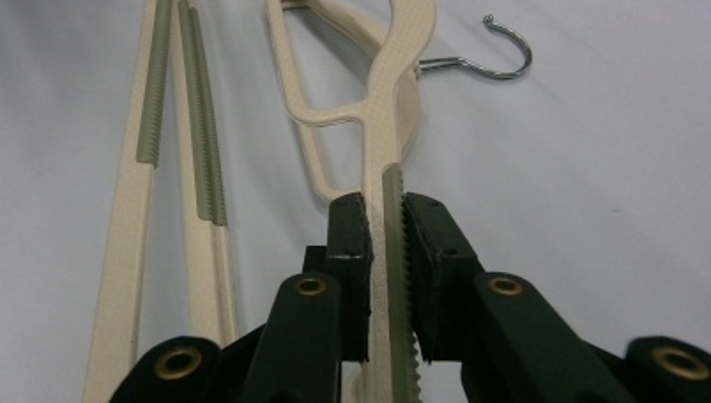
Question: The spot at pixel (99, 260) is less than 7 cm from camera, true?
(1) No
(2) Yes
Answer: (1) No

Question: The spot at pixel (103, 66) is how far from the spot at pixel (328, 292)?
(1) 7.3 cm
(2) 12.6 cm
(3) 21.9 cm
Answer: (3) 21.9 cm

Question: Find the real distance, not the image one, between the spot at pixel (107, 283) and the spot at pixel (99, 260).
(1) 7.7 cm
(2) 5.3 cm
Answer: (1) 7.7 cm

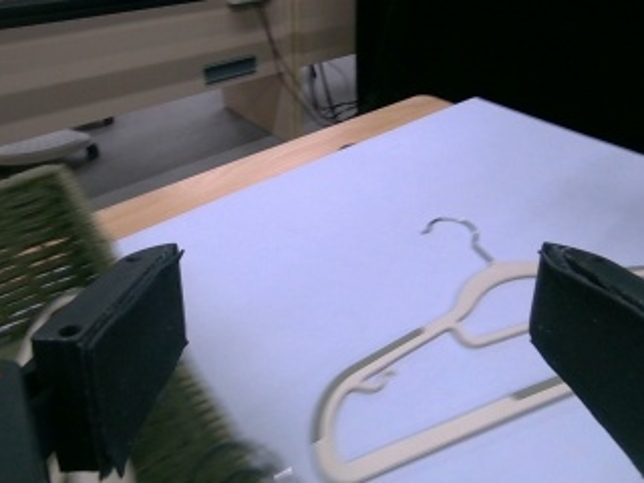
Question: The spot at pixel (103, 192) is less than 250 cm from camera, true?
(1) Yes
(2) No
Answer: (1) Yes

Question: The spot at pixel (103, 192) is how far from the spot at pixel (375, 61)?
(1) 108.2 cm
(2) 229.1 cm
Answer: (1) 108.2 cm

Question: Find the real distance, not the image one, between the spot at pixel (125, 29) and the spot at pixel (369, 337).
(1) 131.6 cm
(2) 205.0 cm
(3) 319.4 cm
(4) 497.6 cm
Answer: (1) 131.6 cm

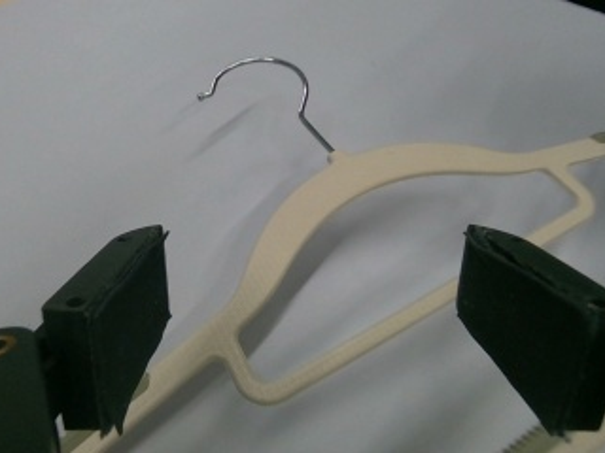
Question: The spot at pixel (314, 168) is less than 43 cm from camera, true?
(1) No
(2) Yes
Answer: (2) Yes

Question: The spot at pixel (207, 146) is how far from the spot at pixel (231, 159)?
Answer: 1.6 cm.

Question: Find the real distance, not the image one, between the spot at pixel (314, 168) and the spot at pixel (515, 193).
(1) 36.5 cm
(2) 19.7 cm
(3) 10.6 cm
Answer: (3) 10.6 cm

